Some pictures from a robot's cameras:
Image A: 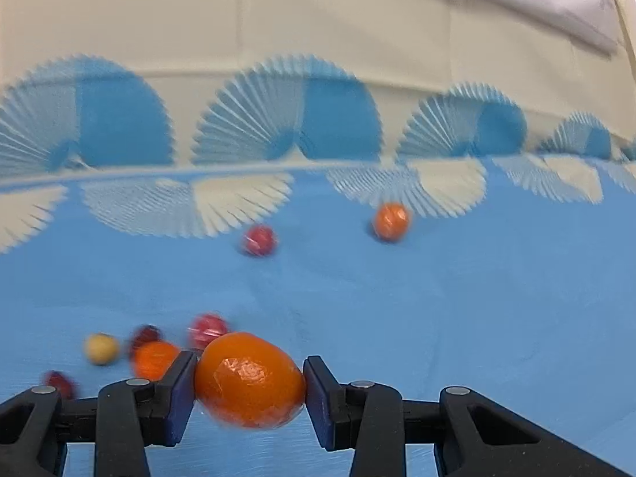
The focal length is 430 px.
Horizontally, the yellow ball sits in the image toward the left.
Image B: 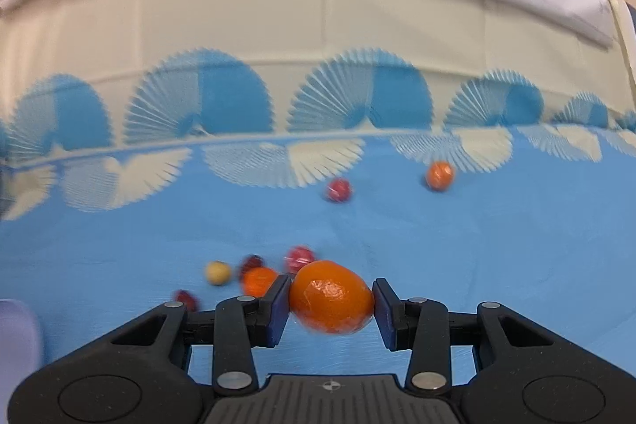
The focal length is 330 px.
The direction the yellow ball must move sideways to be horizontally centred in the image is right.
